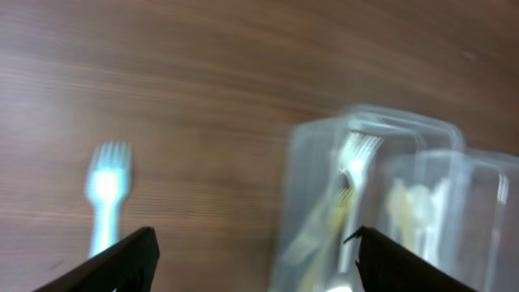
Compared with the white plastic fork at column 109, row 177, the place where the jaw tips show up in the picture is lower.
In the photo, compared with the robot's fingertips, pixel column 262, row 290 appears lower.
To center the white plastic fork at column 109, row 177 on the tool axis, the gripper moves 13 centimeters to the left and 5 centimeters down.
